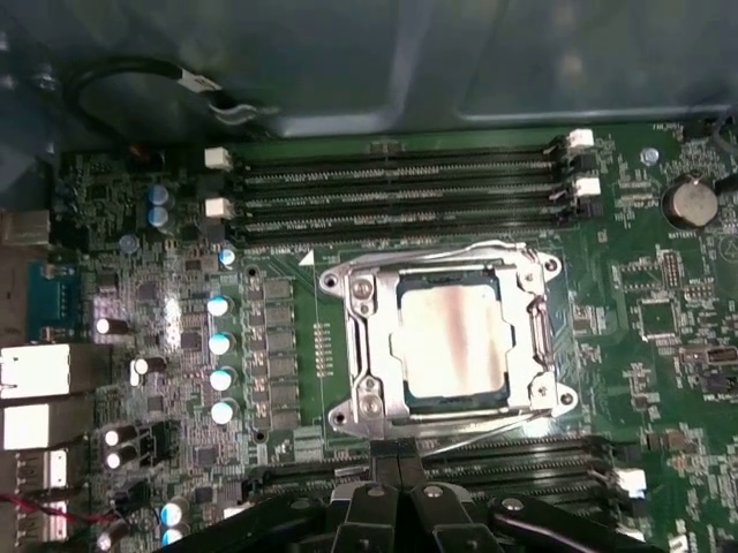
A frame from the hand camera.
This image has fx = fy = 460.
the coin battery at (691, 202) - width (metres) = 0.024
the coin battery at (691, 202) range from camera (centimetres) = 19.6
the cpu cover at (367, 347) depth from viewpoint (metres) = 0.183
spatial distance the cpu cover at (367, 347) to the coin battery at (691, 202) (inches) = 6.1
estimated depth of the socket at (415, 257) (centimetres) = 18.9
